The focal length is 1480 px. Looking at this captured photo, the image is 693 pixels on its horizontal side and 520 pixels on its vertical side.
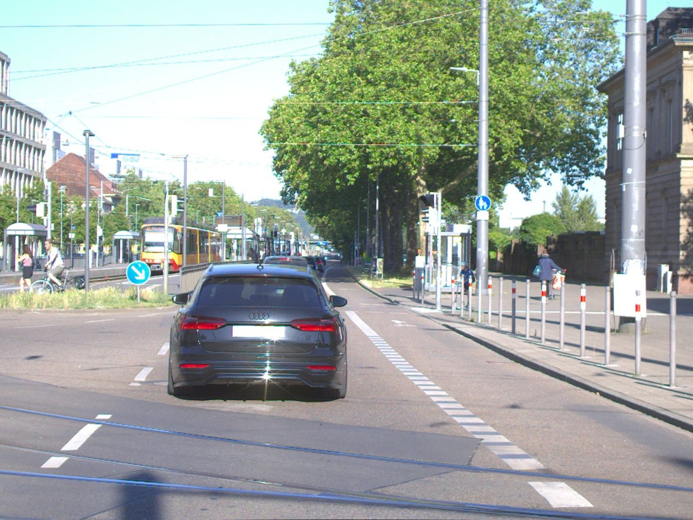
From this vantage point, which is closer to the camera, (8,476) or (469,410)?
(8,476)

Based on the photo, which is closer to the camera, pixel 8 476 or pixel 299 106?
pixel 8 476

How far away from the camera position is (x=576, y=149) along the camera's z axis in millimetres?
78218

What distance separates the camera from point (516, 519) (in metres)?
8.72

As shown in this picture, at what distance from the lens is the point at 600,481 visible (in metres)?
10.1

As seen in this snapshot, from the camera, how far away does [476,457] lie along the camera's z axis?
437 inches

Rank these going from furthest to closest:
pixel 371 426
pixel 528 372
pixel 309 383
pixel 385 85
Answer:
pixel 385 85 > pixel 528 372 > pixel 309 383 > pixel 371 426

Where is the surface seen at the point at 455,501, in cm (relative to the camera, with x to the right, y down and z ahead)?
(67, 148, 918)

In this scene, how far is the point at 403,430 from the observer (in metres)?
12.9

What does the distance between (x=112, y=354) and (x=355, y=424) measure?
9.78 metres

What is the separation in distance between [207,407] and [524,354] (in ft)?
33.6

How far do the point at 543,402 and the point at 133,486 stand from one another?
24.5 feet

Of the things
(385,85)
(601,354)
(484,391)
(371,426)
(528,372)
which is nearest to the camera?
(371,426)

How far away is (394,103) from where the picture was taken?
71.4m

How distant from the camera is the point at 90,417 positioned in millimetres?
13455

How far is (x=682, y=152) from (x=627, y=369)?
136 ft

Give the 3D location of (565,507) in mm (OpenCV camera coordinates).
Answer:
(1322, 1485, 8979)

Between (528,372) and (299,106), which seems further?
(299,106)

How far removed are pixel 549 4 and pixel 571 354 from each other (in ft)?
184

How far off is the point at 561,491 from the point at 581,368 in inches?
443

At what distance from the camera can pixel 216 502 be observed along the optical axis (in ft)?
29.3

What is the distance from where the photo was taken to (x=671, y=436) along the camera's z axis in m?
12.9

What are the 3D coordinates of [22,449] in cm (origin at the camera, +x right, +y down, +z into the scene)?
(-249, 145, 1142)
